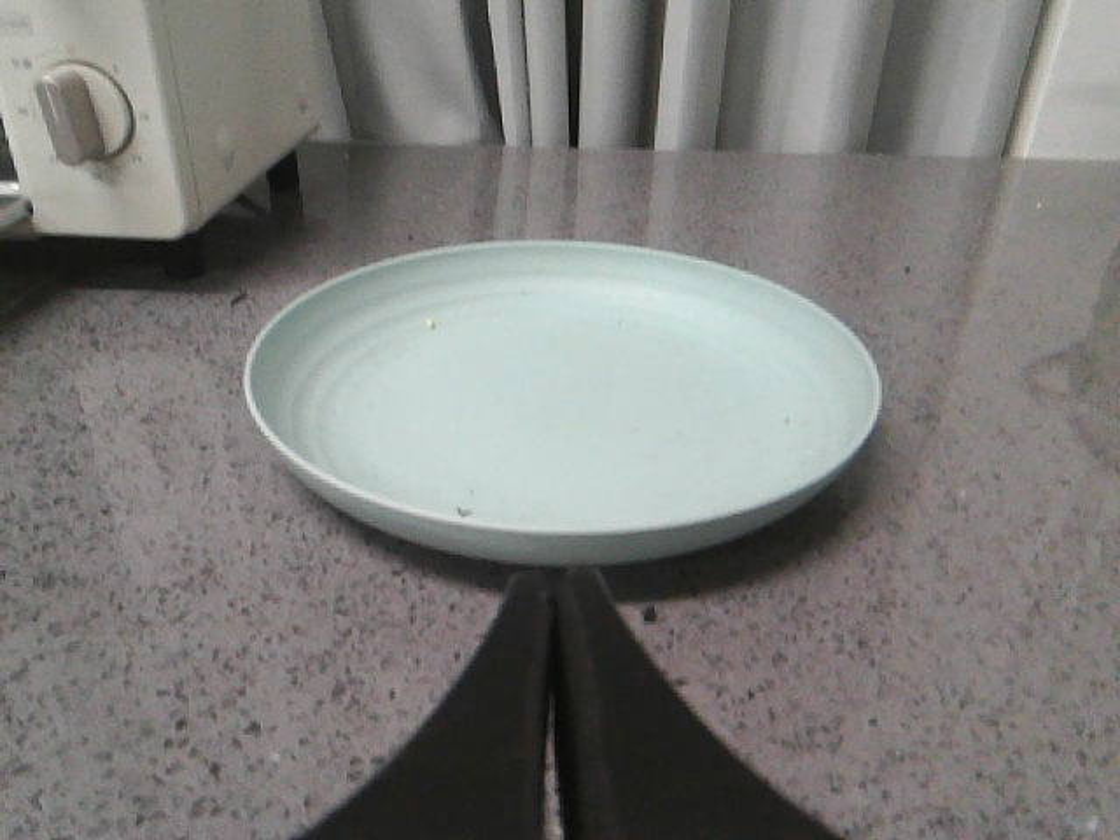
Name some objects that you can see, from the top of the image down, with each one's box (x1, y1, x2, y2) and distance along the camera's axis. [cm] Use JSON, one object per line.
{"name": "white curtain", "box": [320, 0, 1043, 156], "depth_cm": 63.0}
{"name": "white toaster oven", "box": [0, 0, 317, 240], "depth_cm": 32.9}
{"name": "light green plate", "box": [245, 242, 880, 565], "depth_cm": 29.4}

